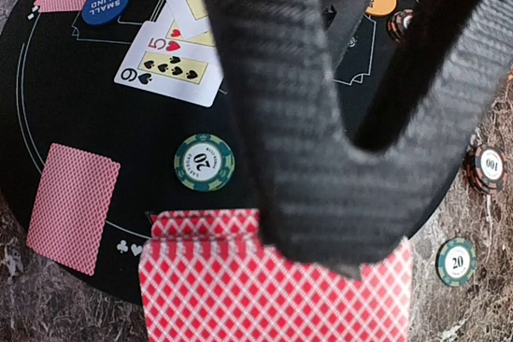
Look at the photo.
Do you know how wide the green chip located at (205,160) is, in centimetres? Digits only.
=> 4.2
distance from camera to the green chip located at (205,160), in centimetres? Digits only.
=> 21.4
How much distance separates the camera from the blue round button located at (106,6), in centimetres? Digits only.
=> 23.1
